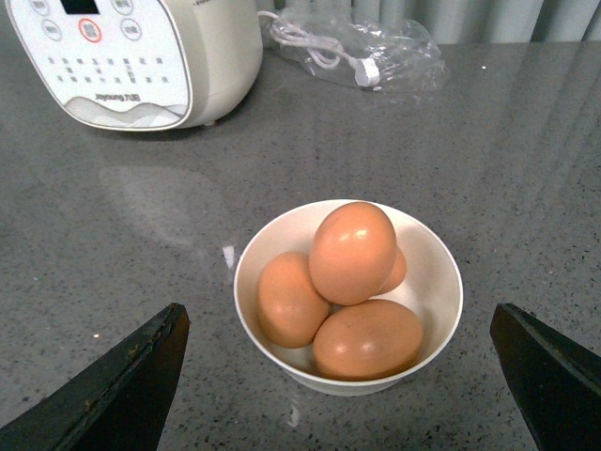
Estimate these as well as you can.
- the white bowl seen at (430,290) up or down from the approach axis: down
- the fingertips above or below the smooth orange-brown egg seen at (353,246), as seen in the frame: below
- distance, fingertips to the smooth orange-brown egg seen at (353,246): 3 inches
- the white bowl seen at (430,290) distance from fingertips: 5 inches
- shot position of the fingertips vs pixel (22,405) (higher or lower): higher
